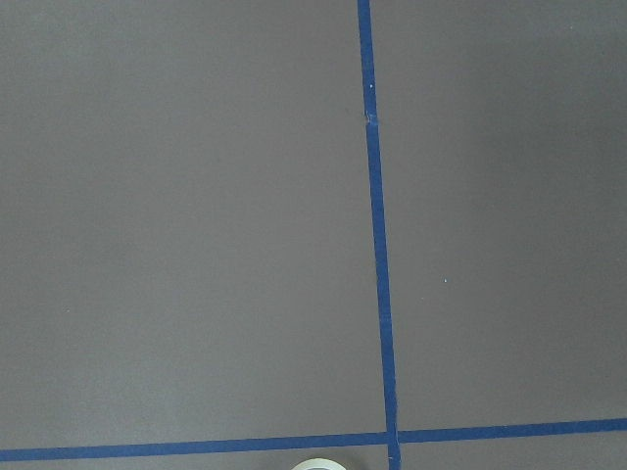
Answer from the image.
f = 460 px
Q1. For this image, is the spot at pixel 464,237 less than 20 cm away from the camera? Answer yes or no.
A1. no

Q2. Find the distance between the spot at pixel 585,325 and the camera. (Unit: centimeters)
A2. 37.0 cm

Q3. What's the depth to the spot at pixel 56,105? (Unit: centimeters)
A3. 38.2 cm

